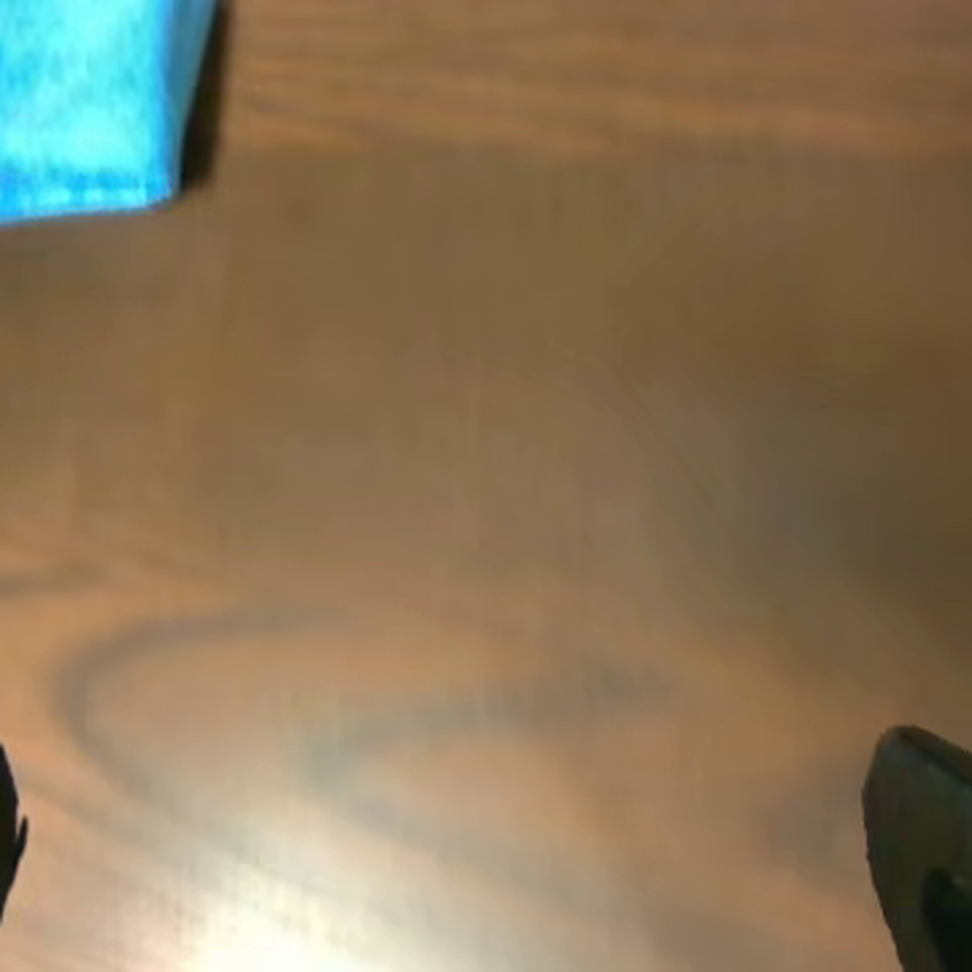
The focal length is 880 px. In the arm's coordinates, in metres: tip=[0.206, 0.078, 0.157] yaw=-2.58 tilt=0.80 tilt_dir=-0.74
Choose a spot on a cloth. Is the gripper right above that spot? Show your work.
Cloth: at (4, 109)
Spot straight below the gripper: (586, 792)
Error right in the picture ≈ -0.212 m
Error up in the picture ≈ 0.256 m
Picture right, in the arm's axes = (cos(yaw), sin(yaw)) = (cos(-2.58), sin(-2.58)) = (-0.846, -0.533)
Picture up, in the arm's axes = (-sin(yaw), cos(yaw)) = (0.533, -0.846)
Move = error right × picture right + error up × picture up = -0.212 × (-0.846, -0.533) + 0.256 × (0.533, -0.846) = (0.316, -0.104) m
New position = tip + move = (0.206, 0.078) + (0.316, -0.104) = (0.522, -0.026) m
Length of the move = √(0.316² + (-0.104)²) = 0.333 m
Lined up (within 0.02 m)? 0.333 ≥ 0.02, so no
